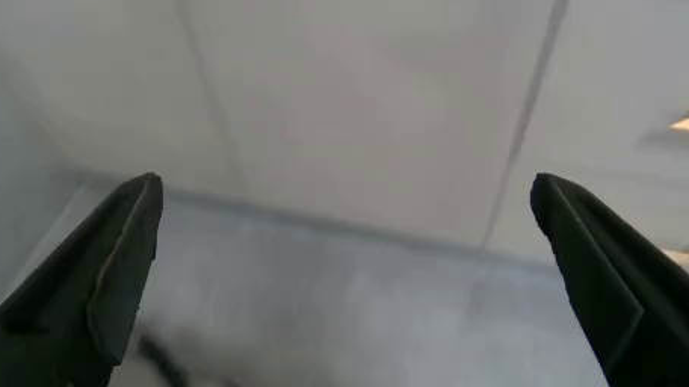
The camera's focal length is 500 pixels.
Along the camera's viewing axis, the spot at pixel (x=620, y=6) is 46.3 cm out.
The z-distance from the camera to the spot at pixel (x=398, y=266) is 84.6 cm.
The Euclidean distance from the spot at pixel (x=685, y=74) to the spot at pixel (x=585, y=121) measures 10.4 cm.
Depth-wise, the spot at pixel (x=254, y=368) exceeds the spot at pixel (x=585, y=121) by 17.6 cm.
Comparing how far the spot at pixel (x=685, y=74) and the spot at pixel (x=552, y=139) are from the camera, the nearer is the spot at pixel (x=685, y=74).
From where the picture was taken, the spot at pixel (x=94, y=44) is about 67.7 cm away.
